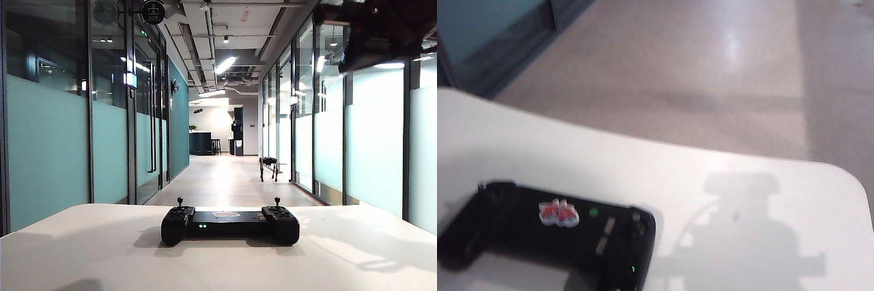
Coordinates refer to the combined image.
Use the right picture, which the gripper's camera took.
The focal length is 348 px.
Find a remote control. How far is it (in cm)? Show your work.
Pixel: (549, 225)
Endpoints: (453, 220), (649, 256)
Size in the image = √((649 - 453)² + (256 - 220)²) = 199 px
Physical size ≈ 20.6 cm
Depth = focal length × physical size / size in the image = 348 × 20.6 / 199 = 36.0 cm
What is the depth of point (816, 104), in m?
1.670
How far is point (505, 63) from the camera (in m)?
1.783
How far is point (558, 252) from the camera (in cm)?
35.7
